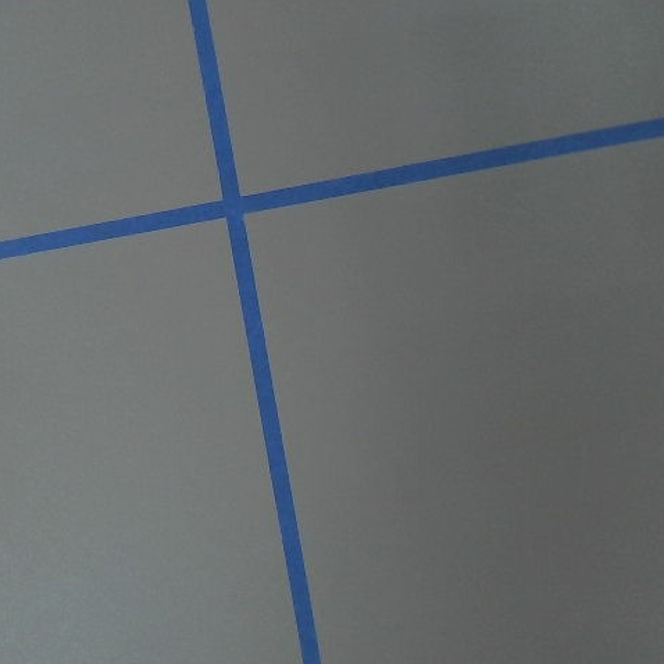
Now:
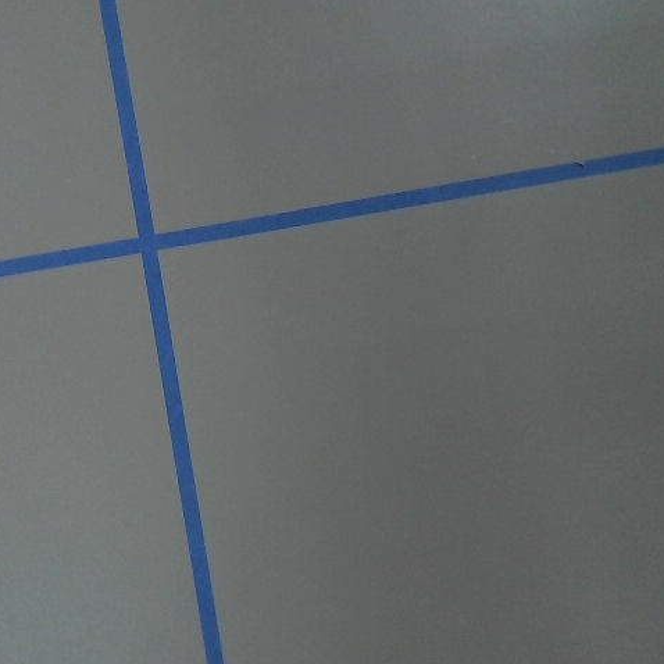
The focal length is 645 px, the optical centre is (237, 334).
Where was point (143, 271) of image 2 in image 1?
[229, 236]
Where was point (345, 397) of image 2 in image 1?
[449, 372]
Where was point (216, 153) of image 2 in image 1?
[307, 106]
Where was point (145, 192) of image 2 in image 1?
[230, 151]
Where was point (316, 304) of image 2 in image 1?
[417, 271]
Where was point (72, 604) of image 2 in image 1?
[157, 589]
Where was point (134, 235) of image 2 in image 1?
[218, 198]
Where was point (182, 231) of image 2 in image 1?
[271, 192]
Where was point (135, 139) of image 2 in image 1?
[219, 93]
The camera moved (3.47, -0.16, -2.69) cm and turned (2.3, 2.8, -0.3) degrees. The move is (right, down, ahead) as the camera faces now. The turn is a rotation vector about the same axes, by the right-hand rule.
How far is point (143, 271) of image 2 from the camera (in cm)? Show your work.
Match in image 1: (229, 236)
Lens distortion: small
Without the rotation = (229, 236) rotated by (-2.3, -2.8, 0.3) degrees = (198, 262)
Disparity in x = 198 - 143 = 55 px
Pixels from centre = 198 - 237 = -39 px
Depth = (focal length × move right - pixels from centre × move ahead) / disparity = (645 × 3.47 - (-39) × (-2.69)) / 55 = (2238.15 - 104.91) / 55 = 2133.24 / 55 = 38.8 cm
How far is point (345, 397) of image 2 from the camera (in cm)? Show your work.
Match in image 1: (449, 372)
Lens distortion: small
Without the rotation = (449, 372) rotated by (-2.3, -2.8, 0.3) degrees = (415, 398)
Disparity in x = 415 - 345 = 70 px
Pixels from centre = 415 - 237 = 178 px
Depth = (focal length × move right - pixels from centre × move ahead) / disparity = (645 × 3.47 - 178 × (-2.69)) / 70 = (2238.15 - (-478.82)) / 70 = 2716.97 / 70 = 38.8 cm
